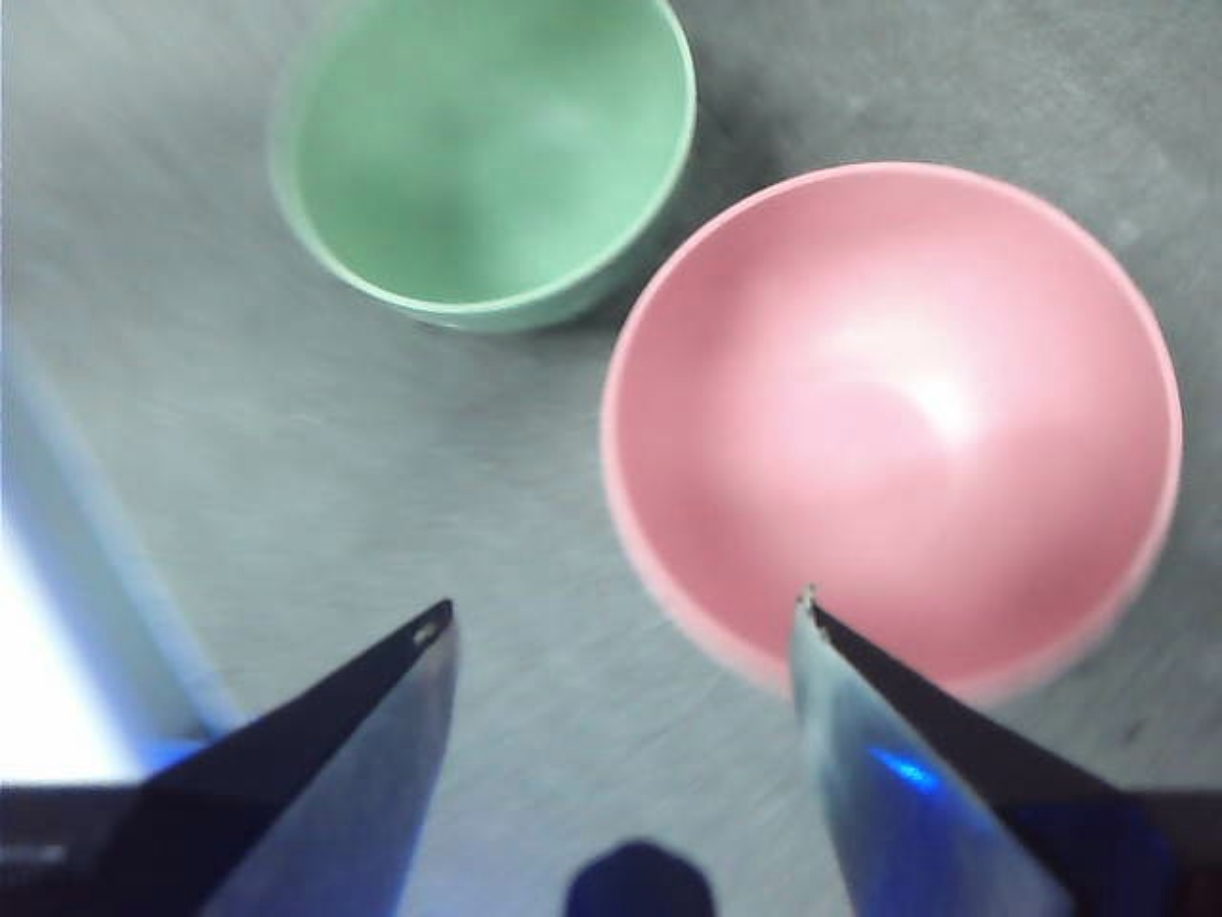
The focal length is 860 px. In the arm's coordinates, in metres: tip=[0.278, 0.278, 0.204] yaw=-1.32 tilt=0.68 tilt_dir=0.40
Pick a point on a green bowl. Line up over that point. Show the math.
Green bowl: at (487, 163)
Where the gripper would land: (682, 681)
Gap right in the picture ≈ -0.077 m
Gap up in the picture ≈ 0.210 m
Picture right, in the arm's axes = (cos(yaw), sin(yaw)) = (cos(-1.32), sin(-1.32)) = (0.248, -0.969)
Picture up, in the arm's axes = (-sin(yaw), cos(yaw)) = (0.969, 0.248)
Move = gap right × picture right + gap up × picture up = -0.077 × (0.248, -0.969) + 0.210 × (0.969, 0.248) = (0.184, 0.127) m
New position = tip + move = (0.278, 0.278) + (0.184, 0.127) = (0.462, 0.405) m
Length of the move = √(0.184² + 0.127²) = 0.224 m
Lined up before moving (within 0.02 m)? 0.224 ≥ 0.02, so no
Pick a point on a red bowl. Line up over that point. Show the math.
Red bowl: at (898, 421)
Where the gripper would land: (682, 681)
Gap right in the picture ≈ 0.080 m
Gap up in the picture ≈ 0.090 m
Picture right, in the arm's axes = (cos(yaw), sin(yaw)) = (cos(-1.32), sin(-1.32)) = (0.248, -0.969)
Picture up, in the arm's axes = (-sin(yaw), cos(yaw)) = (0.969, 0.248)
Move = gap right × picture right + gap up × picture up = 0.080 × (0.248, -0.969) + 0.090 × (0.969, 0.248) = (0.107, -0.055) m
New position = tip + move = (0.278, 0.278) + (0.107, -0.055) = (0.385, 0.223) m
Length of the move = √(0.107² + (-0.055)²) = 0.120 m
Lined up before moving (within 0.02 m)? 0.120 ≥ 0.02, so no
